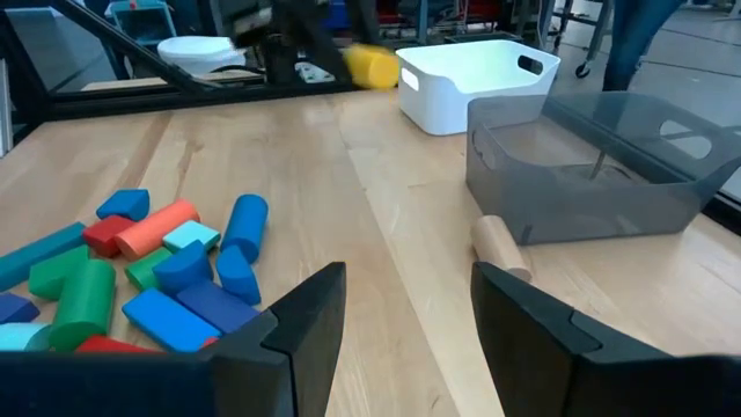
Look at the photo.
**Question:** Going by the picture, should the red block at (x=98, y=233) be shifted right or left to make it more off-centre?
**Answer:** left

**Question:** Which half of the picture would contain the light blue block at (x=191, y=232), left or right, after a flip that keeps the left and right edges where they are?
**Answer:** left

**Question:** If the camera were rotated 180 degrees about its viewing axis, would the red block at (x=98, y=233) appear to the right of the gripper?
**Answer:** yes

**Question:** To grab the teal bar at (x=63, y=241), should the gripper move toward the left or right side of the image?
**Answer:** left

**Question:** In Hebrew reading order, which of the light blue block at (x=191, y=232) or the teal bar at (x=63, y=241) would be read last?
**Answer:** the teal bar

